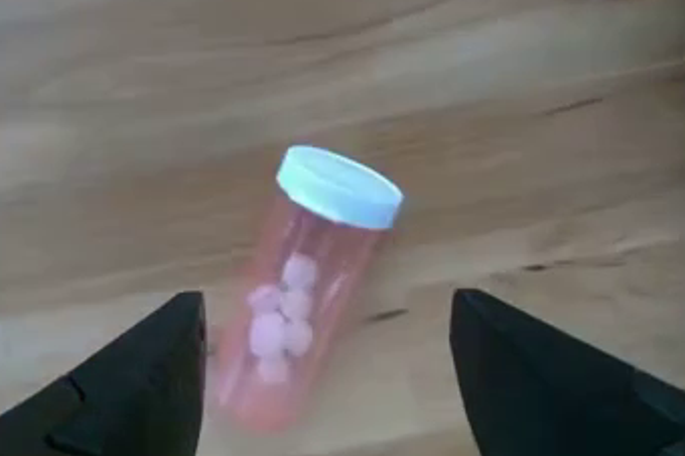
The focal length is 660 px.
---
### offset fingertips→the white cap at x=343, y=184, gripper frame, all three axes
right 0.5 cm; up 0.6 cm; forward 5.1 cm

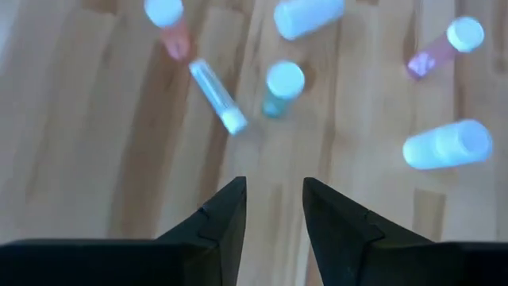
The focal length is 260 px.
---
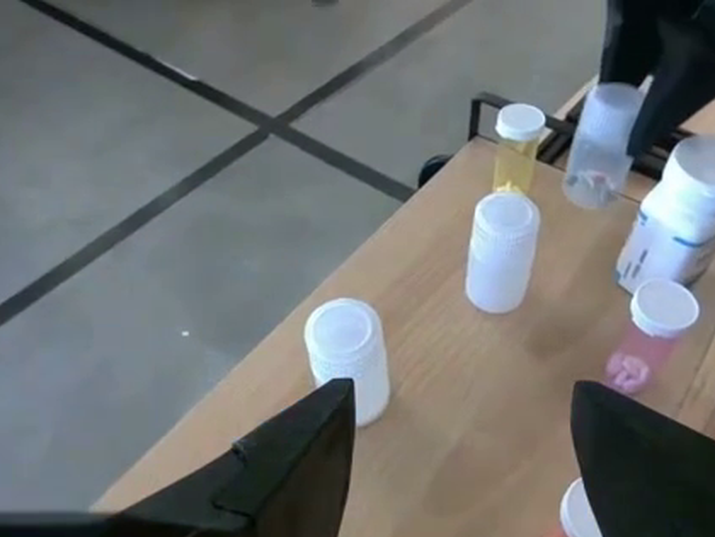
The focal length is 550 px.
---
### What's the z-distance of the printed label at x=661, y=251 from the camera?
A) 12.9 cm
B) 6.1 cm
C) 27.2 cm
C

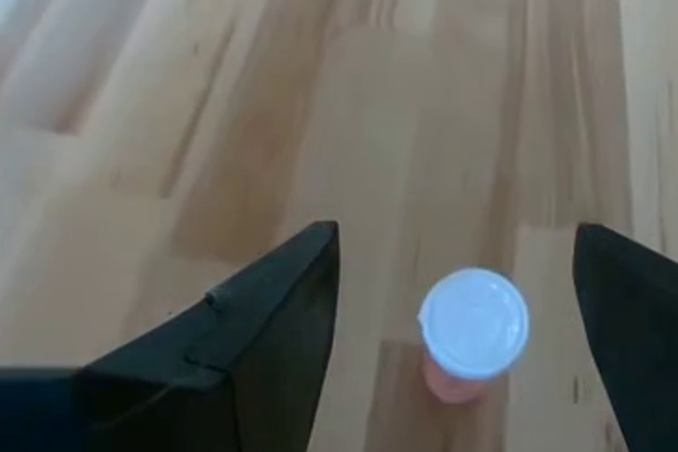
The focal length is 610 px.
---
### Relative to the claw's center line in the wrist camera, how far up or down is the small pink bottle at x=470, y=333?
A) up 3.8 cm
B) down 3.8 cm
B

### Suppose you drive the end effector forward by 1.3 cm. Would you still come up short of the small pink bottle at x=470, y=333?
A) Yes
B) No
A

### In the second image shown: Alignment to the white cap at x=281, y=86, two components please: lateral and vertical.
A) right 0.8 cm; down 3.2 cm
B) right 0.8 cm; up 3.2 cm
B

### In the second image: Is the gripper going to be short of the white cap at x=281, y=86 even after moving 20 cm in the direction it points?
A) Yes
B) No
B

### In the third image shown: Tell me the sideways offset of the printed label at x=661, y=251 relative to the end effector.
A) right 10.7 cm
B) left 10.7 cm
A

